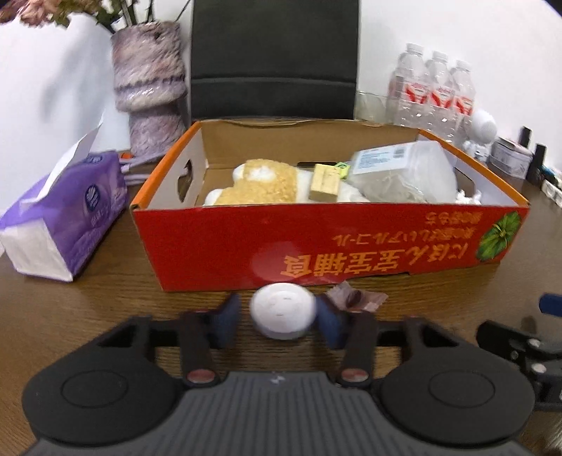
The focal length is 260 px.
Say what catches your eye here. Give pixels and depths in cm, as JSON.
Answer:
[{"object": "red cardboard box", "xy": [316, 245], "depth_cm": 16.0}, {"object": "crumpled wrapper", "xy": [355, 299], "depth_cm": 16.8}, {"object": "small round white case", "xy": [281, 310], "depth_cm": 14.3}, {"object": "counter", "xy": [87, 315], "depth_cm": 15.5}]

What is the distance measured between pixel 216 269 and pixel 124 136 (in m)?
0.511

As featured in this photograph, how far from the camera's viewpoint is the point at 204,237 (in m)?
0.148

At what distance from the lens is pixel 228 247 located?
154mm

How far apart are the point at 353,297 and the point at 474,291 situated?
11.8 cm

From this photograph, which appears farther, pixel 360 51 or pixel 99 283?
pixel 360 51

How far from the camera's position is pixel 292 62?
331 mm

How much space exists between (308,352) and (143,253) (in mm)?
166

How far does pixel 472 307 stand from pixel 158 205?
255 millimetres

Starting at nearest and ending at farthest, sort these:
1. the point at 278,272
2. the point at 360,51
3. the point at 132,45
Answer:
the point at 278,272
the point at 132,45
the point at 360,51

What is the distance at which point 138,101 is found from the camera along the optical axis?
13.25 inches

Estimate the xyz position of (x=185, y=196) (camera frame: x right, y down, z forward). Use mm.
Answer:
(-91, -39, 244)

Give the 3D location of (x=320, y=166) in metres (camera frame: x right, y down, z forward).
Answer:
(0.034, -0.056, 0.206)

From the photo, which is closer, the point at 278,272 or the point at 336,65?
the point at 278,272

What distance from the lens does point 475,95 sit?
16.76 inches

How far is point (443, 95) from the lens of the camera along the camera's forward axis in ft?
1.284

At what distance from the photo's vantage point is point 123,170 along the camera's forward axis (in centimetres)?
36.4

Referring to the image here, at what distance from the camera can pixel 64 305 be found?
0.521 ft
